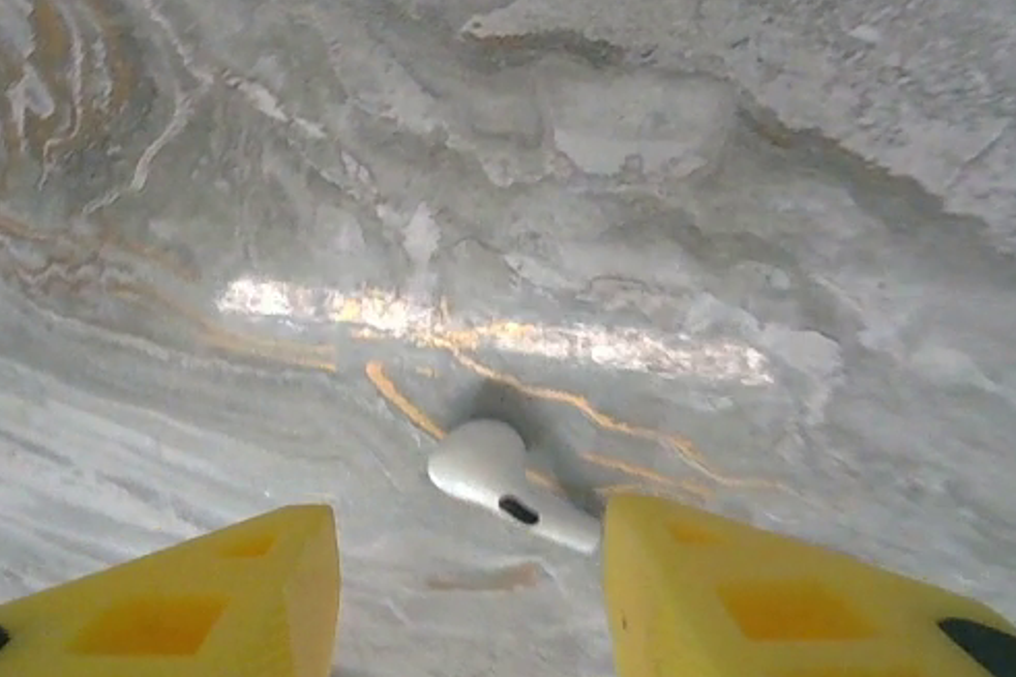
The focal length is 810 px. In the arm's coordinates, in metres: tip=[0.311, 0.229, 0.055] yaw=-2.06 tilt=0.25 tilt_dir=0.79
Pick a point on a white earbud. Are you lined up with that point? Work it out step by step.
White earbud: at (474, 464)
Going straight down, the gripper lands at: (531, 357)
Offset right in the picture ~ -0.008 m
Offset up in the picture ~ -0.017 m
Picture right, in the arm's axes = (cos(yaw), sin(yaw)) = (cos(-2.06), sin(-2.06)) = (-0.470, -0.883)
Picture up, in the arm's axes = (-sin(yaw), cos(yaw)) = (0.883, -0.470)
Move = offset right * picture right + offset up * picture up = -0.008 * (-0.470, -0.883) + (-0.017) * (0.883, -0.470) = (-0.011, 0.015) m
Goal = tip + move = (0.311, 0.229) + (-0.011, 0.015) = (0.300, 0.244) m
Distance to move = sqrt((-0.011)**2 + 0.015**2) = 0.019 m
Lined up (within 0.02 m)? 0.019 < 0.02, so yes
